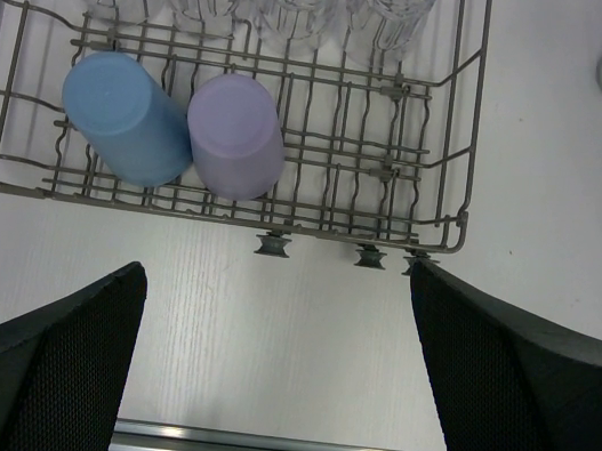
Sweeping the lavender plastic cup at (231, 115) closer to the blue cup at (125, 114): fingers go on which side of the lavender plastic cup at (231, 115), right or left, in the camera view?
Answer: Right.
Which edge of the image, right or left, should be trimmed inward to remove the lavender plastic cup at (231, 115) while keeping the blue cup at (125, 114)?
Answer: Right.
